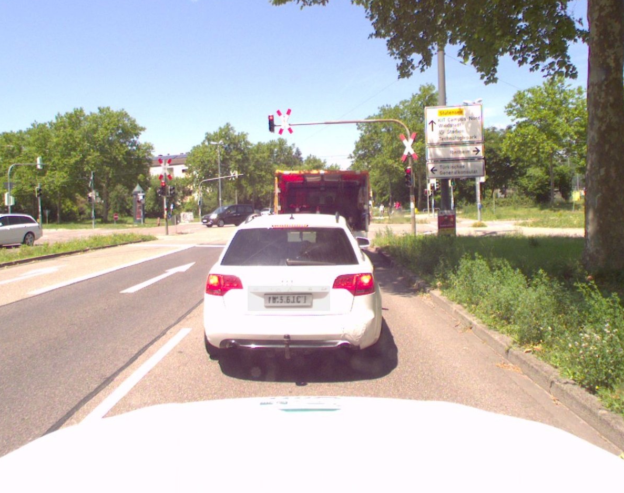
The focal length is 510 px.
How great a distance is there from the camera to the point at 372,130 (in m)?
68.6

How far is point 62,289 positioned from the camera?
976cm

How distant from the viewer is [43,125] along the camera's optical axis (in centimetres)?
7150

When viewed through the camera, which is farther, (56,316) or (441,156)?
(441,156)

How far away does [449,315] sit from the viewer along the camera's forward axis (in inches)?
277

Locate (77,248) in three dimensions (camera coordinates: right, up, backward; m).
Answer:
(-8.60, -0.02, -18.31)

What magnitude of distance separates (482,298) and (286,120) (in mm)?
20421

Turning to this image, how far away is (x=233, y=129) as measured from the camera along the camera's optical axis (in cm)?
7635

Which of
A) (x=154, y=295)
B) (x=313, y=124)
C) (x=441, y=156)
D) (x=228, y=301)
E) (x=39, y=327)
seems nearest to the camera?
(x=228, y=301)

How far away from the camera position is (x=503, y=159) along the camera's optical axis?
60.1 m

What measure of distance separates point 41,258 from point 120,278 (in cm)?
609

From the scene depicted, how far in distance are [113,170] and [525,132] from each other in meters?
49.5

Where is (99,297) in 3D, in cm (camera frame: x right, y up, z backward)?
(-366, -84, -870)

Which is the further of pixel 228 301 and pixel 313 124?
pixel 313 124

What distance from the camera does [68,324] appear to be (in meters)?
6.70

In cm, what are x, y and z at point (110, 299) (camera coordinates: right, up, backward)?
(-344, -86, -864)

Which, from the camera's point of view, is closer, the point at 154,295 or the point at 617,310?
the point at 617,310

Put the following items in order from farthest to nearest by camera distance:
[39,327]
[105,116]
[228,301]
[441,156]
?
1. [105,116]
2. [441,156]
3. [39,327]
4. [228,301]

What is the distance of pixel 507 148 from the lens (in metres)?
53.8

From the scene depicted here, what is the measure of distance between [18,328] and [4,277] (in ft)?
20.4

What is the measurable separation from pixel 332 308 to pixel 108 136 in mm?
67799

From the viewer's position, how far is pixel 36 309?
7.92 meters

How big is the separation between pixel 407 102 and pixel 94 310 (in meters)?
55.9
